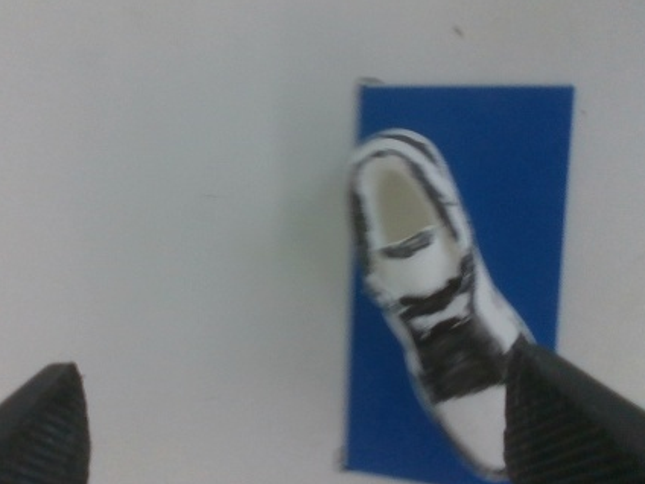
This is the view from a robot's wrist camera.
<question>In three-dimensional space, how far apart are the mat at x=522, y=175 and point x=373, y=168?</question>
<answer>7.2 cm</answer>
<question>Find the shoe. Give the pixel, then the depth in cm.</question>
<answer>x=431, y=286, 29.1 cm</answer>
